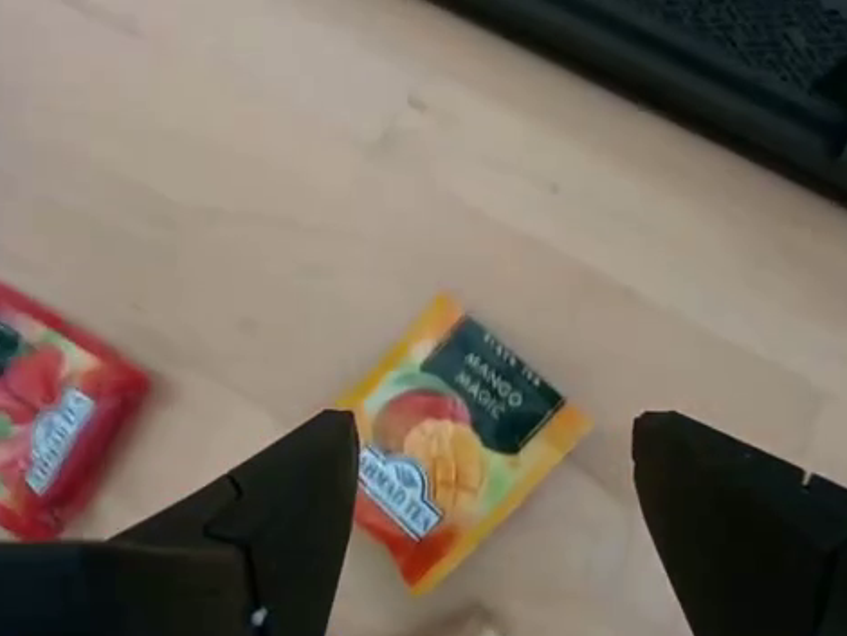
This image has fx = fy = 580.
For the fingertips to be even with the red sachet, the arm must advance 6.6 cm.
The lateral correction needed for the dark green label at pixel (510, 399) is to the right.
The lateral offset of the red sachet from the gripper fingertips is 14.5 cm to the left.
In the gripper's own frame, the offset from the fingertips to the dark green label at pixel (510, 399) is 1.2 cm to the right, 3.2 cm down and 7.0 cm forward.
